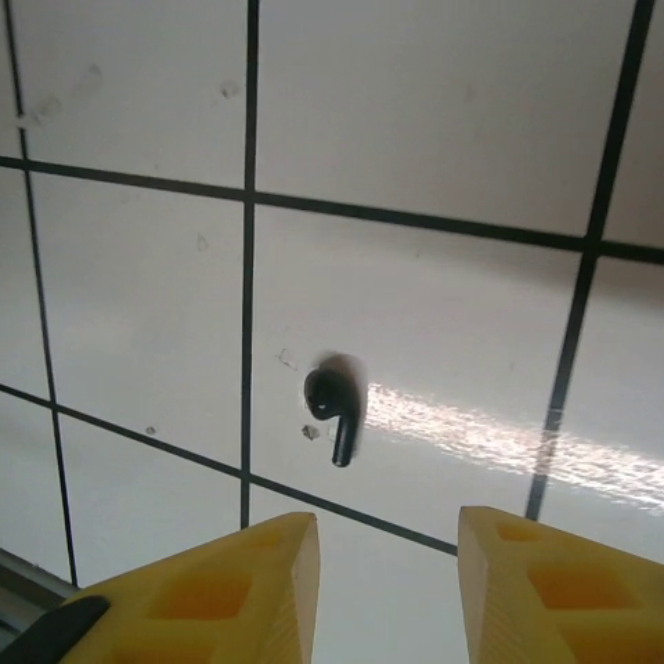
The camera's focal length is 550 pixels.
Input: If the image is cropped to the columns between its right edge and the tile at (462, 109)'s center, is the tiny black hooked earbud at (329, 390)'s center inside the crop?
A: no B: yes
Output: A
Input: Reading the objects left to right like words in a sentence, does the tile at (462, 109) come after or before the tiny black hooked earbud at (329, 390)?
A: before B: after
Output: B
